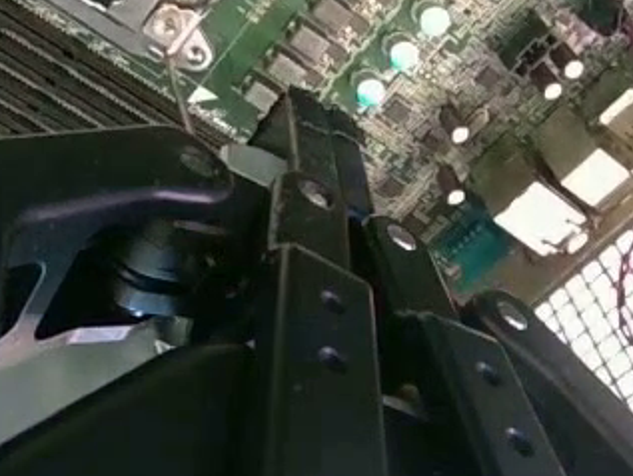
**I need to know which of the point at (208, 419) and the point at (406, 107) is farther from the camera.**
The point at (406, 107).

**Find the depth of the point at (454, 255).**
26.5 cm.

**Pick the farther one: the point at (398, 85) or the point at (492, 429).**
The point at (398, 85).

